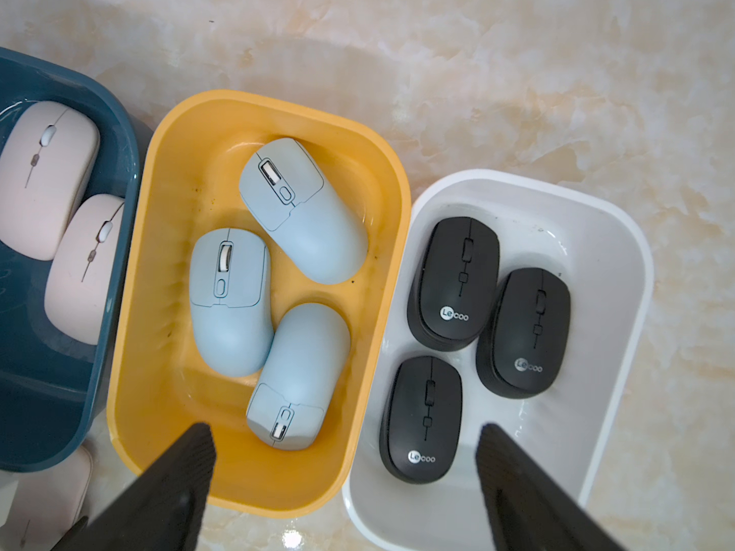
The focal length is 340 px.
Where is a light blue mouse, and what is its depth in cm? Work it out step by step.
Location: (229, 260)
Endpoints: (190, 304), (269, 300)
Apparent size = sqrt((269 - 190)^2 + (304 - 300)^2) = 79 px
True size ≈ 5.5 cm
Depth = focal length * true size / apparent size = 340 * 5.5 / 79 = 23.7 cm
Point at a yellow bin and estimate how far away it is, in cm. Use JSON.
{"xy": [168, 391], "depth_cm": 27.5}
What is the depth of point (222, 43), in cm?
25.9
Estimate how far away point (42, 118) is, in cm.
23.1
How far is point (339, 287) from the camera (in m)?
0.272
